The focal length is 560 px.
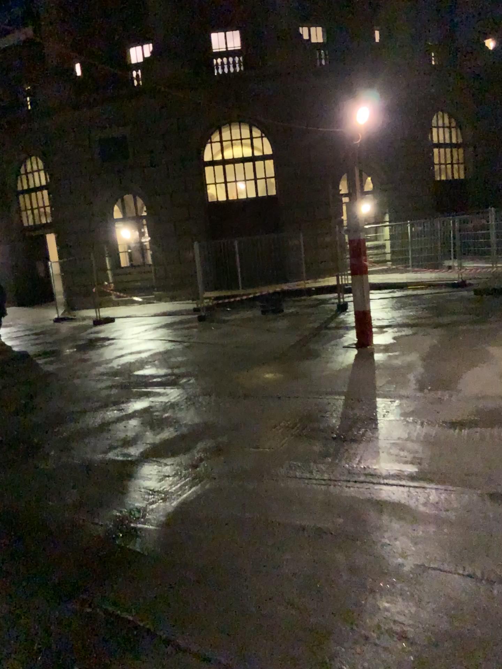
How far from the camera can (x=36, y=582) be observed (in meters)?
2.52

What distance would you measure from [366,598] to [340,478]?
3.97 ft

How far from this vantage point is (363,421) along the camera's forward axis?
4.38 metres

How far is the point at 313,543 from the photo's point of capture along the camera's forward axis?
2633mm

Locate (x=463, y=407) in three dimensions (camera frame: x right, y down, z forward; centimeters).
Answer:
(169, 64, 443)

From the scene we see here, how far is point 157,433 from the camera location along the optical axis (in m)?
4.53

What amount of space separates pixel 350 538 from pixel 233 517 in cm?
66

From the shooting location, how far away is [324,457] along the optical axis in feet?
12.2

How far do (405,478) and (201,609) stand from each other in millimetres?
1566

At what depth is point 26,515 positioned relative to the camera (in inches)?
123

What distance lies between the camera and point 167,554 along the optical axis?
2.64 meters

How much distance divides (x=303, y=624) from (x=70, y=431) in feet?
10.4

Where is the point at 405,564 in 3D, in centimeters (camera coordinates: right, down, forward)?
(67, 102, 239)

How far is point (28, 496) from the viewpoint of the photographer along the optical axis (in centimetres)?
336

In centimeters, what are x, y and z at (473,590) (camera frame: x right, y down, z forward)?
(87, 103, 217)

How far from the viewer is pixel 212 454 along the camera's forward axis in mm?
3984
